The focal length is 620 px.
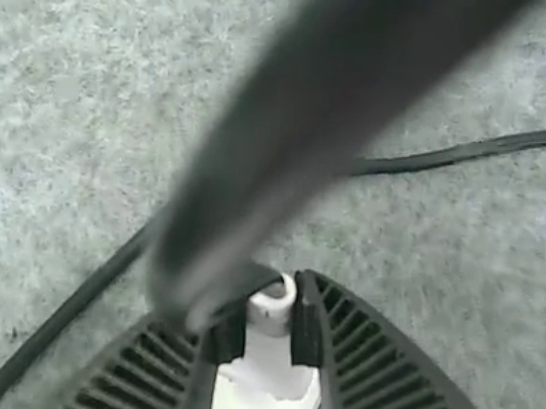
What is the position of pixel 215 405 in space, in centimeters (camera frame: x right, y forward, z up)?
(-1.4, 15.6, -4.9)

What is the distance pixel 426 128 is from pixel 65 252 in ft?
0.387

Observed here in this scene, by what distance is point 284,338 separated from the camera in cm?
12.3

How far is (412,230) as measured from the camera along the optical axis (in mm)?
180

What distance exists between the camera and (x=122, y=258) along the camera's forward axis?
0.192m

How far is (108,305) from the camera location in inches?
7.48

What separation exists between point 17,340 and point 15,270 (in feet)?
0.071

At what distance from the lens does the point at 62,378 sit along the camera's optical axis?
186 mm

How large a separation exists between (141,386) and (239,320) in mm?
26

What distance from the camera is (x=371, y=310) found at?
11.2 centimetres

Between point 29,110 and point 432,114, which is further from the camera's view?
point 29,110

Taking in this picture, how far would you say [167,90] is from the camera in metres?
0.208

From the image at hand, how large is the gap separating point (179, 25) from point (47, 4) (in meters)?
0.051

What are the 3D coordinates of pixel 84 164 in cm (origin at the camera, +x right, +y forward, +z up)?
(-6.0, 20.5, 1.3)

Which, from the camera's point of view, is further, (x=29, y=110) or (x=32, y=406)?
(x=29, y=110)

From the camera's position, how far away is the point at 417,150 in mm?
188

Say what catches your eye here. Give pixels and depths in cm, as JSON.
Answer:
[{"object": "white plug", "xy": [261, 386], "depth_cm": 13.4}]

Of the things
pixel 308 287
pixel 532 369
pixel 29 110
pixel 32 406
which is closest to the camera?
pixel 308 287
